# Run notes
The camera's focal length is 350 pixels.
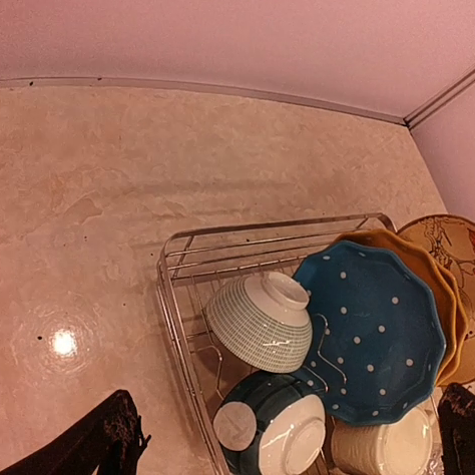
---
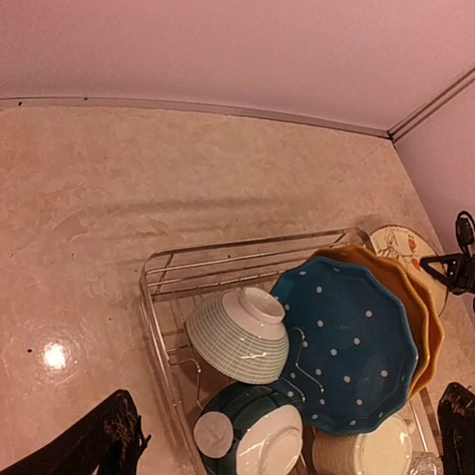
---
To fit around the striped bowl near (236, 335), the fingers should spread 90 mm.
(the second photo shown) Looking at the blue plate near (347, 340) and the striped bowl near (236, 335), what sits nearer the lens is the striped bowl.
